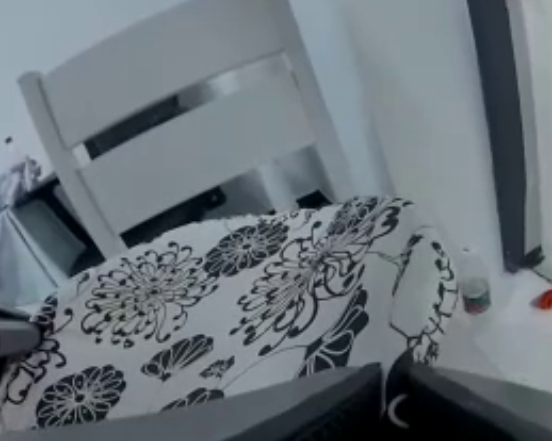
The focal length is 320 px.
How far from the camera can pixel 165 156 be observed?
46.1cm

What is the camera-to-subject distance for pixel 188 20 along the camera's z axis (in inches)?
15.11

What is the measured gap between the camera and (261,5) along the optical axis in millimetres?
376

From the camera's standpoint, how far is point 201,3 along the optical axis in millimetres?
375

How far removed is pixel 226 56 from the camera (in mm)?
403

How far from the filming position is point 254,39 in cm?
39.4

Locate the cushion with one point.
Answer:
(220,288)

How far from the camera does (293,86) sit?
1.398 feet

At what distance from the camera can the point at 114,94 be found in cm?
41.8
